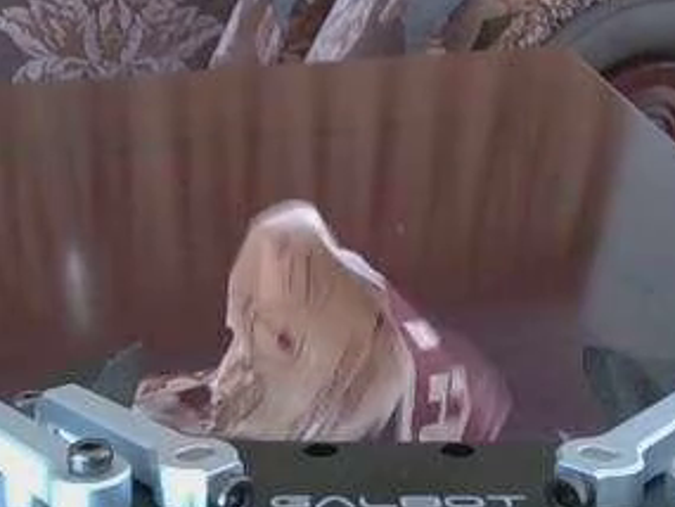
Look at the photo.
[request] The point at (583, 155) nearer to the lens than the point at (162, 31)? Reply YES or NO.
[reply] YES
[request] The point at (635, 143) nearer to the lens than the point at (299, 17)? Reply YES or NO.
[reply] YES
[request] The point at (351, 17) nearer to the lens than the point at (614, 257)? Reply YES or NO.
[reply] NO
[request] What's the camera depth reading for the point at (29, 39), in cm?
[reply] 123.2cm
